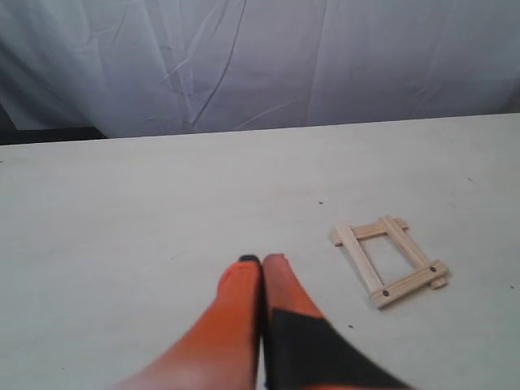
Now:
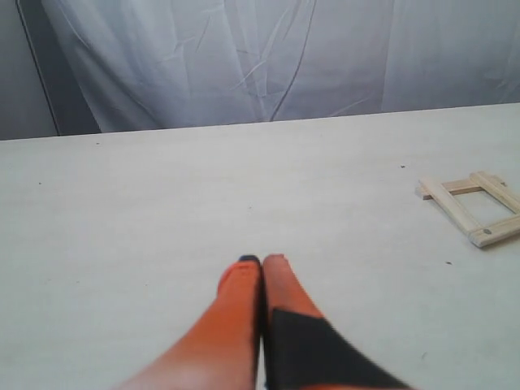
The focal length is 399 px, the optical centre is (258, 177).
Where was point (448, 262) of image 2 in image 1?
[350, 326]
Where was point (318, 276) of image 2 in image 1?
hidden
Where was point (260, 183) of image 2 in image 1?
[180, 224]
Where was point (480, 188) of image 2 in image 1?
[385, 233]
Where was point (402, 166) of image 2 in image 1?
[320, 203]
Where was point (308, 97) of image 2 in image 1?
[236, 97]
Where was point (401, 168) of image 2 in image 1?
[319, 205]
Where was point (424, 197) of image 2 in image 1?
[336, 244]
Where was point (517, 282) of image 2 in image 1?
[405, 349]
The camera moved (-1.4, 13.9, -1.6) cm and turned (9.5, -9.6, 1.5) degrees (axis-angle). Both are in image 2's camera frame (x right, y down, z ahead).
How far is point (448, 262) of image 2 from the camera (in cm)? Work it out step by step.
In image 1: (350, 326)
Lens distortion: small
Without the rotation = (350, 326) rotated by (-9.5, 9.6, -1.5) degrees = (441, 415)
Shift in y = 415 - 262 = 153 px
Pixels from centre = 415 - 177 = 238 px
Depth = (focal length * move down - pixels from centre * move ahead) / shift = (399 * 13.9 - 238 * (-1.6)) / 153 = (5546.1 - (-380.8)) / 153 = 5926.9 / 153 = 38.7 cm
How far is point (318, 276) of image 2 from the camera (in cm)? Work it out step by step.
In image 1: hidden, so can't triangulate
Depth by eye: about 37.5 cm
